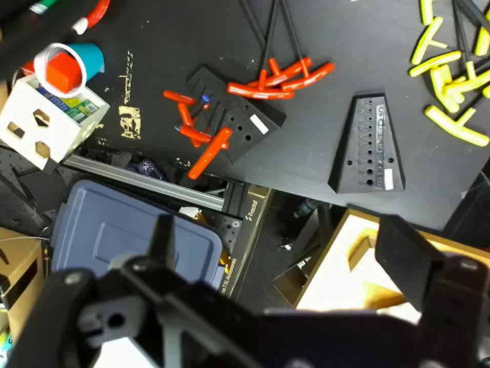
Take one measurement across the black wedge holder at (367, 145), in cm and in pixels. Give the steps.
Actual span ≈ 19.8 cm
Edges: (363, 94), (366, 192)
Span in the image = √((366 - 363)² + (192 - 94)²) = 98 px
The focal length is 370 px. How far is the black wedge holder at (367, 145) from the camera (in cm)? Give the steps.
Depth = focal length · actual span / span in the image = 370 · 19.8 / 98 = 74.8 cm
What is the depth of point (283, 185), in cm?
85.2
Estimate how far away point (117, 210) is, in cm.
82.5
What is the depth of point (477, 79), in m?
0.647
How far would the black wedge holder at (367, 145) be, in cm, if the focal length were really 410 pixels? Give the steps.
Depth = focal length · actual span / span in the image = 410 · 19.8 / 98 = 82.8 cm
